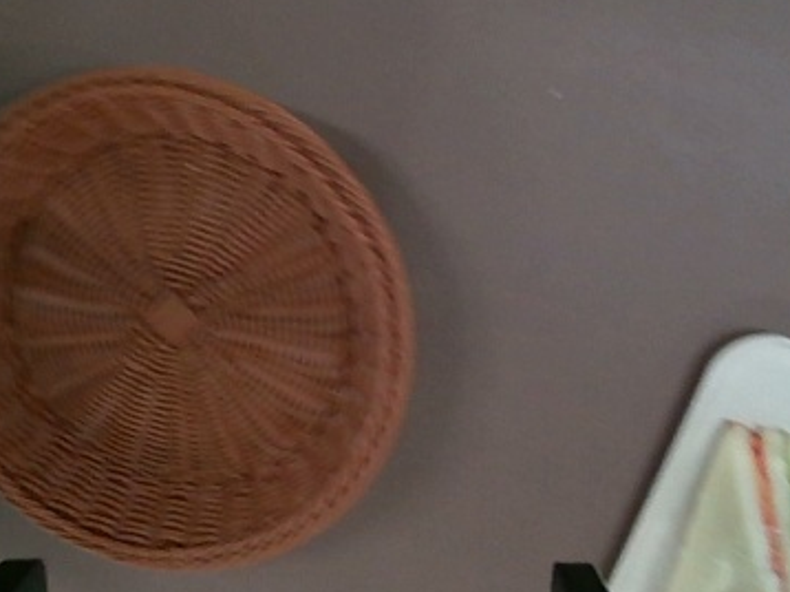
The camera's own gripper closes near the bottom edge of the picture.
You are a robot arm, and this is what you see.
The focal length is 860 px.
fingertip-to-round reddish-brown basket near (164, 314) distance (centimetres)	37.3
the sandwich offset from the gripper tips along pointing direction (centimetres)	27.5
the sandwich left-right offset from the gripper axis (centimetres)	right: 22.5
